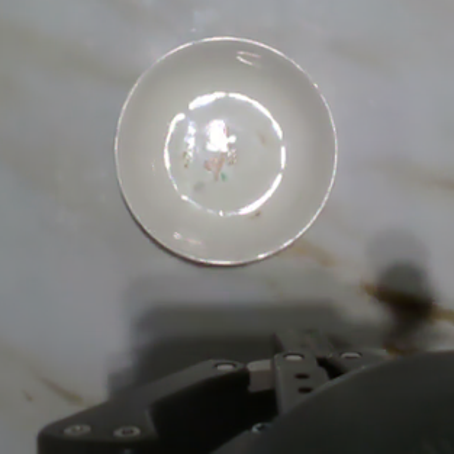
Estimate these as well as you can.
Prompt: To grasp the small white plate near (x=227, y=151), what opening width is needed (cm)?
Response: approximately 10.2 centimetres

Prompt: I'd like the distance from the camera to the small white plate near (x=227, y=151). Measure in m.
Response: approximately 0.314 metres

